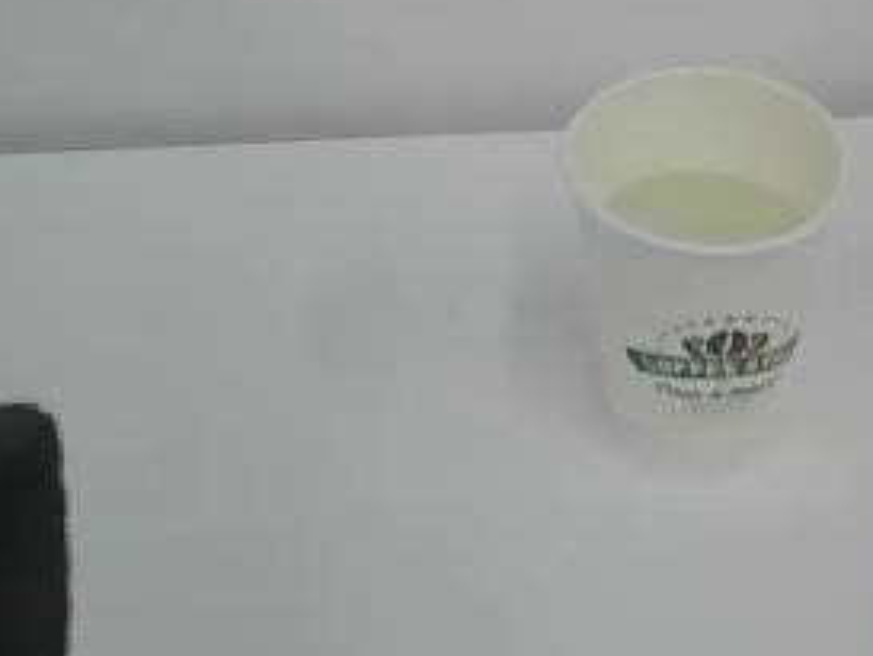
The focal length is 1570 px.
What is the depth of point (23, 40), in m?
0.636
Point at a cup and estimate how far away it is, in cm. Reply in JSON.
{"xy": [705, 257], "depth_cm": 41.3}
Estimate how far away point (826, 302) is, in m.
0.559
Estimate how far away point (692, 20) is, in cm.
63.0
